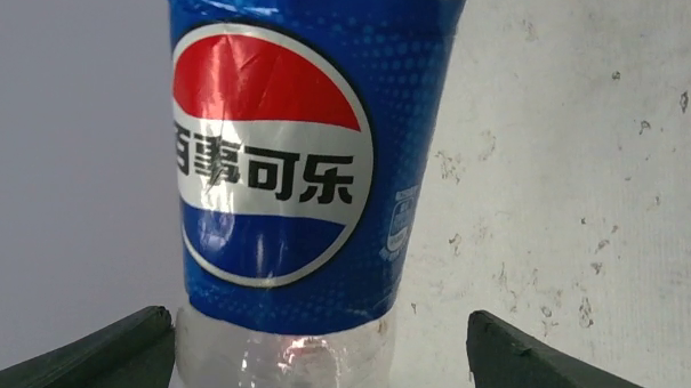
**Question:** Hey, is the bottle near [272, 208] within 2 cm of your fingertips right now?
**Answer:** No

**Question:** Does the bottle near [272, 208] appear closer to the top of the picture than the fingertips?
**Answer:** Yes

